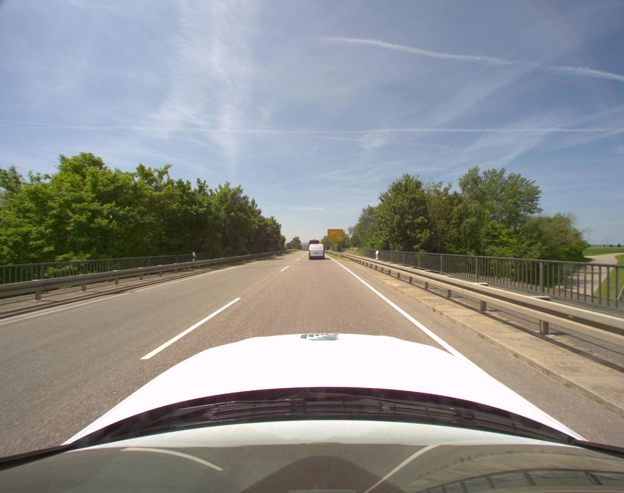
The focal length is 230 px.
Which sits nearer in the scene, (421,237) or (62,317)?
(62,317)

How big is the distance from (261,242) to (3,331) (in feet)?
138

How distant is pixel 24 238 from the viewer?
10822mm

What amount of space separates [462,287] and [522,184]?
143 ft

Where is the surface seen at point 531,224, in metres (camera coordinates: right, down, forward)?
(30.78, -2.89, 33.35)

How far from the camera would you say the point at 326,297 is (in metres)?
6.95

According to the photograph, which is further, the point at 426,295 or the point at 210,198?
the point at 210,198

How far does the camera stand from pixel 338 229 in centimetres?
5892

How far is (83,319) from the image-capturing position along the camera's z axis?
5226mm

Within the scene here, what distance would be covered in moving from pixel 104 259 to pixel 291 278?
9706 millimetres

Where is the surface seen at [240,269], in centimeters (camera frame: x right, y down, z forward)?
(-556, 177, 1713)

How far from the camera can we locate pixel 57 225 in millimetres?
11651

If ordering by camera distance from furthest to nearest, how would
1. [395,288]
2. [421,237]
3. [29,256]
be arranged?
1. [421,237]
2. [29,256]
3. [395,288]

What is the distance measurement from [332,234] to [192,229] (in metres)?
38.5

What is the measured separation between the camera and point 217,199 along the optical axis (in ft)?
93.3

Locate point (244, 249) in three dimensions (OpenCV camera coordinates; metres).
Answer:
(-10.64, 0.63, 34.55)

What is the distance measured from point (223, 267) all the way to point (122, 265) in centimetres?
642

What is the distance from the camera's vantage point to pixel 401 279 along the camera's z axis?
32.2ft

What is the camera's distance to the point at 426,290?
24.4ft

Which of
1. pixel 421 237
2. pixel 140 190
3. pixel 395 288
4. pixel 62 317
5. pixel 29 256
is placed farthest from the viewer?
pixel 421 237

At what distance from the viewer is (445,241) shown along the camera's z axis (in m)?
23.4

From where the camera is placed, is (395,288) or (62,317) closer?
(62,317)

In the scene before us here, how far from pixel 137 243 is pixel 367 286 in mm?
14659
